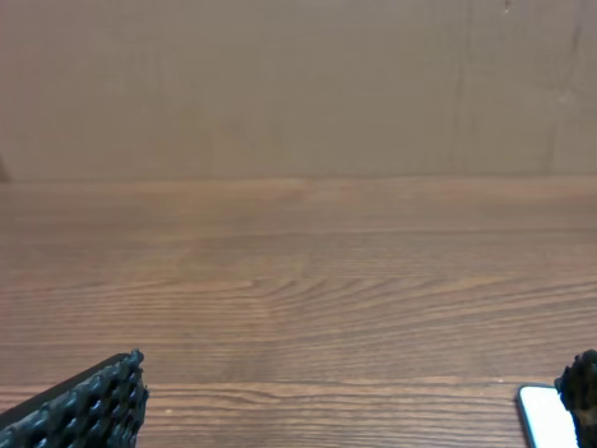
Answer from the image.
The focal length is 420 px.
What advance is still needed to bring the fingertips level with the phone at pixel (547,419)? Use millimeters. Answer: 116
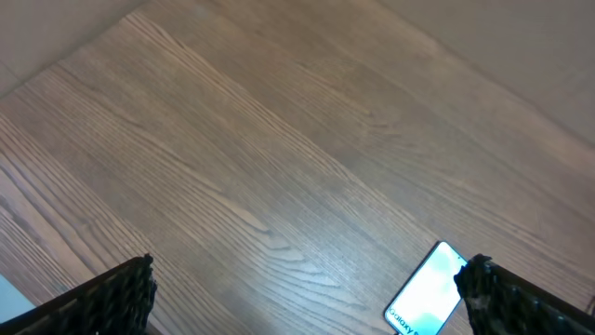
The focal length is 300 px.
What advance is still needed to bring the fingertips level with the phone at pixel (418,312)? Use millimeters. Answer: 237
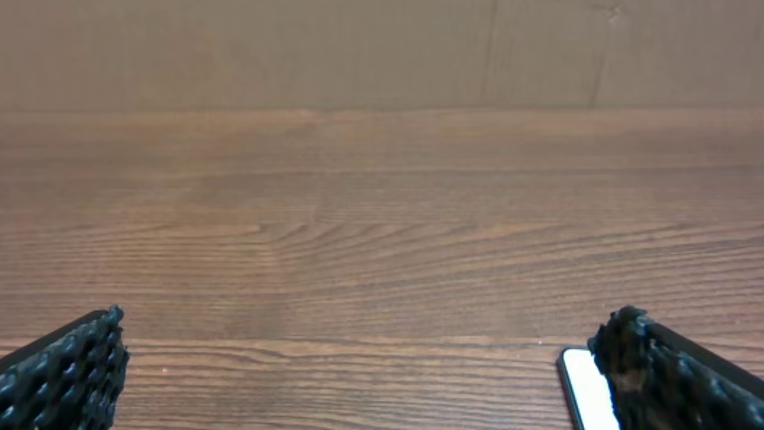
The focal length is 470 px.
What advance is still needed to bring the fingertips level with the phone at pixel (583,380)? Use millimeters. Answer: 118
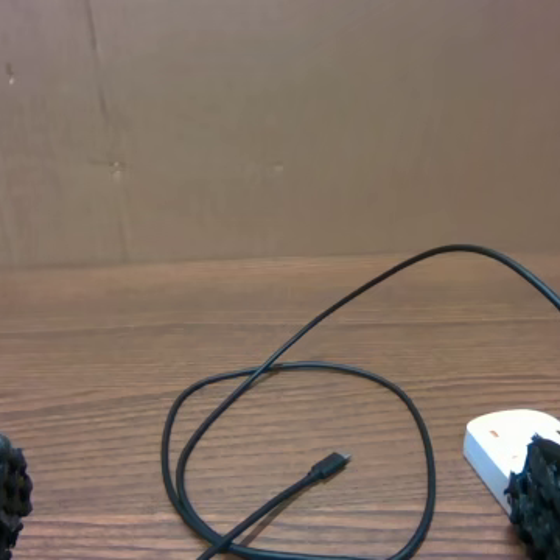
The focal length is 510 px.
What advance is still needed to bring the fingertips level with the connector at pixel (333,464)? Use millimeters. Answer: 173
